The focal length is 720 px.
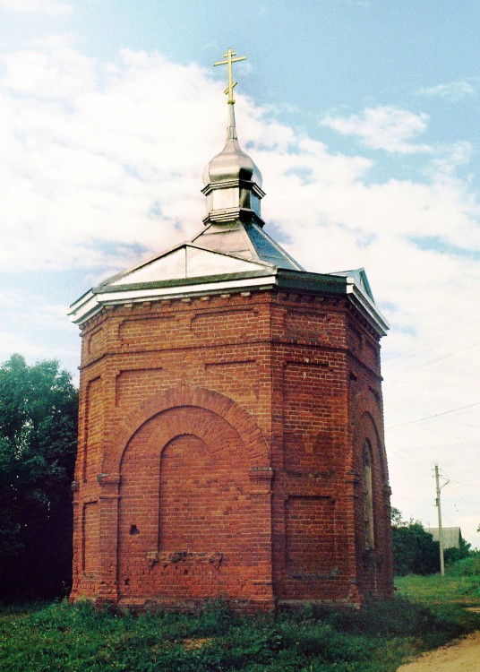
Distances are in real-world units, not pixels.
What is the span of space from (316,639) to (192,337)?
5783 mm

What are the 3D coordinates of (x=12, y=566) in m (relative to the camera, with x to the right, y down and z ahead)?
(-6.06, 6.13, 19.05)

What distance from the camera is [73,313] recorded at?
1566cm

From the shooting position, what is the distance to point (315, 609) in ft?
40.2

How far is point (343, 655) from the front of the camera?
1076 centimetres

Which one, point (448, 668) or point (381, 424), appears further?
point (381, 424)

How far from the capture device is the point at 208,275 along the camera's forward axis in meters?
13.7

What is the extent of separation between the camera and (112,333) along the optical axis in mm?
14258

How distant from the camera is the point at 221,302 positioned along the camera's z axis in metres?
13.7

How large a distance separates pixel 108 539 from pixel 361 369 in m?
6.20

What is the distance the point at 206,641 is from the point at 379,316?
26.4ft

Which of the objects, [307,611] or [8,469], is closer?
[307,611]

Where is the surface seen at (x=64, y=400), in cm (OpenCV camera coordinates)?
(-506, 188, 2070)

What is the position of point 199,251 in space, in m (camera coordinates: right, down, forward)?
(-0.81, -1.69, 14.28)

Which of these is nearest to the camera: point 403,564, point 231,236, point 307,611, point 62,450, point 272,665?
point 272,665

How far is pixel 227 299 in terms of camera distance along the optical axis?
1363 cm

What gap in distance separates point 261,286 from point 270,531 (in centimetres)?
444

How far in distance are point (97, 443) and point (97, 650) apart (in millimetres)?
4689

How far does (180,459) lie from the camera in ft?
44.1

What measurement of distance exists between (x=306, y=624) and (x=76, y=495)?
5.79 m

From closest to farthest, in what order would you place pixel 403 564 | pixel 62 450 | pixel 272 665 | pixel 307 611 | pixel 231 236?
pixel 272 665
pixel 307 611
pixel 231 236
pixel 62 450
pixel 403 564

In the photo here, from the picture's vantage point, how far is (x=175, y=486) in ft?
43.7

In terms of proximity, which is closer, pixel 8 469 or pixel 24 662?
pixel 24 662
